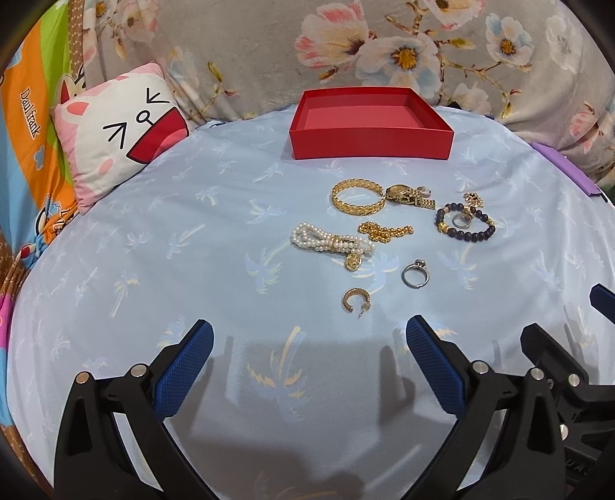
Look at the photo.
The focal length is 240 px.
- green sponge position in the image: Not in view
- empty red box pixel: 371,143
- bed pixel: 153,238
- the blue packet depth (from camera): Not in view
